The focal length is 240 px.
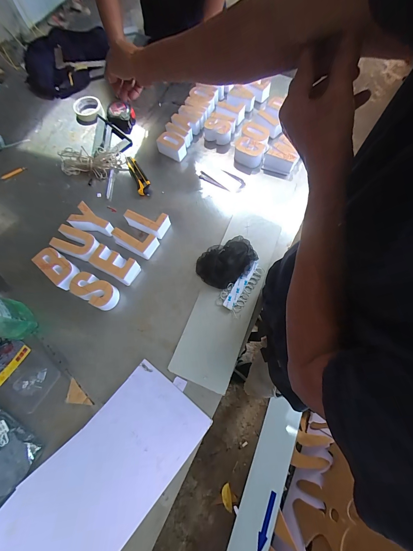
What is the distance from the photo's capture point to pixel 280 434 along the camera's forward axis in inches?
44.35

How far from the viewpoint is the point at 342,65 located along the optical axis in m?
0.237

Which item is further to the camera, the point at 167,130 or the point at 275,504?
the point at 275,504

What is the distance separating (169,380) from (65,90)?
103.6 centimetres

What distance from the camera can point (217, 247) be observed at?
0.625 metres

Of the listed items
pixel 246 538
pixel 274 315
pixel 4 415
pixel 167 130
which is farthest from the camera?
pixel 246 538

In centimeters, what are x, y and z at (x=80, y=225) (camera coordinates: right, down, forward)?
(-34.2, -13.6, 66.1)

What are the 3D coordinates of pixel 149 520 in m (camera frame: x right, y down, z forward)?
(-0.108, 0.467, 0.464)

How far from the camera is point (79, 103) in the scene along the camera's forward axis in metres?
0.829

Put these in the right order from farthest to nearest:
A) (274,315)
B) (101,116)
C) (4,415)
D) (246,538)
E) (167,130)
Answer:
(246,538), (101,116), (167,130), (4,415), (274,315)

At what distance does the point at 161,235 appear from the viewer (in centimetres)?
66.4

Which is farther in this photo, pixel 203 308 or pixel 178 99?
pixel 178 99

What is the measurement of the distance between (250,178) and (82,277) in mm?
545

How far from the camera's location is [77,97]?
838mm

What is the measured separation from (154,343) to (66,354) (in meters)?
0.210

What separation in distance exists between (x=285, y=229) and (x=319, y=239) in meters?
0.422

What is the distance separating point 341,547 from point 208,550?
1.778ft

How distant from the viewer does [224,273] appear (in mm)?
585

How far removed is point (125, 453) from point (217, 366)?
253mm

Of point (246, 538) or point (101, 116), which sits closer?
point (101, 116)

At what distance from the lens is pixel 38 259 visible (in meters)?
0.611

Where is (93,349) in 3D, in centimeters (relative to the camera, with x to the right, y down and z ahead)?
(-26.8, 17.7, 57.7)

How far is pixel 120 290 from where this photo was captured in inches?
24.75
